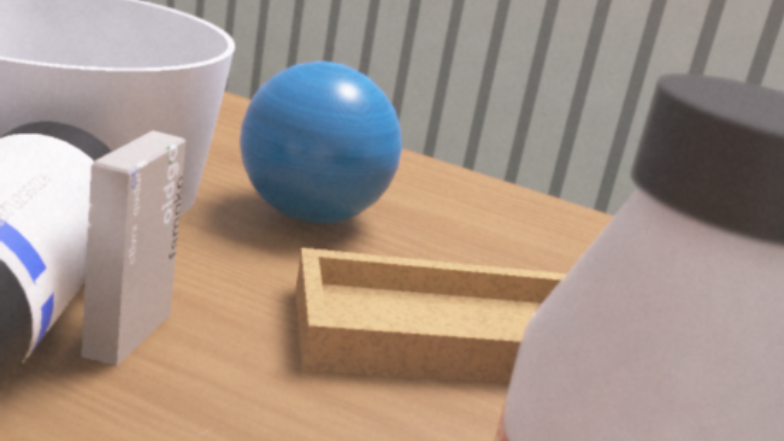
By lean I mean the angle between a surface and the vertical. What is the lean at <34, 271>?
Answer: 28°
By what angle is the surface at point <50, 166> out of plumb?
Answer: 68°
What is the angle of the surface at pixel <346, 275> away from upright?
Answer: 0°
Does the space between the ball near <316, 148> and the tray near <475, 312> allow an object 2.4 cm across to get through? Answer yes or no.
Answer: Yes
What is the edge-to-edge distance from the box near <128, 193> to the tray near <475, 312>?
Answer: 4.1 cm
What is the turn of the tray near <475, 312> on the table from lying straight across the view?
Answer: 8°
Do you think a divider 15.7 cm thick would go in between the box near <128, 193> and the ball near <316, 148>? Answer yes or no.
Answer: No
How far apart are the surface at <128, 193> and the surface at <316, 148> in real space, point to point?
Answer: 11.2 cm
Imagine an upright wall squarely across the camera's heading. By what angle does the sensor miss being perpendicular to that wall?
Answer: 68°
